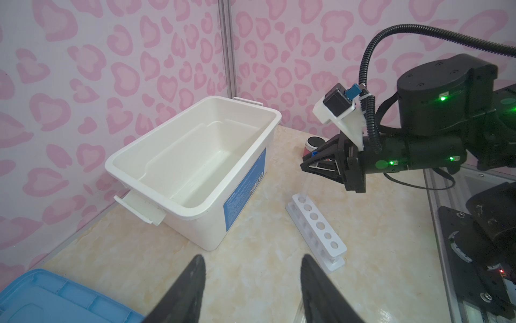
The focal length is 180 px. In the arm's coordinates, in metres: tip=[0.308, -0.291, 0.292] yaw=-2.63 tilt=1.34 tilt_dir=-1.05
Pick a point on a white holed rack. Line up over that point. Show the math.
White holed rack: at (315, 227)
Where the gripper would land: below the picture
Error right in the picture ≈ 0.124 m
Error up in the picture ≈ 0.155 m
Picture right, in the arm's axes = (cos(yaw), sin(yaw)) = (cos(-2.63), sin(-2.63)) = (-0.872, -0.490)
Picture up, in the arm's axes = (-sin(yaw), cos(yaw)) = (0.490, -0.872)
Move = error right × picture right + error up × picture up = 0.124 × (-0.872, -0.490) + 0.155 × (0.490, -0.872) = (-0.032, -0.196) m
Goal = tip + move = (0.308, -0.291) + (-0.032, -0.196) = (0.276, -0.487) m
Length of the move = √((-0.032)² + (-0.196)²) = 0.199 m
Lined up before the move (within 0.02 m)? 0.199 ≥ 0.02, so no
